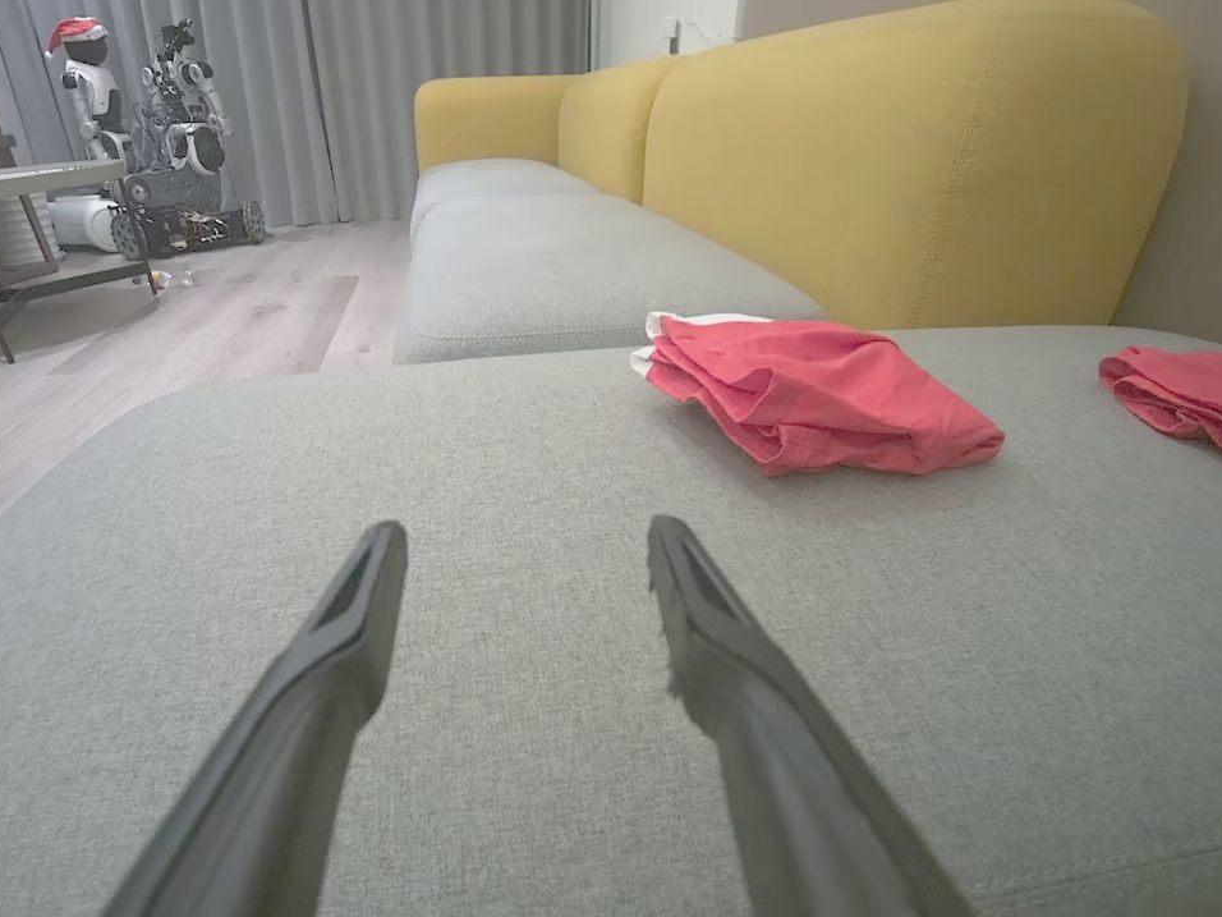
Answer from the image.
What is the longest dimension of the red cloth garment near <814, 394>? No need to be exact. about 173 millimeters
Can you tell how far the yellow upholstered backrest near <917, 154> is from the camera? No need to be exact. about 689 millimeters
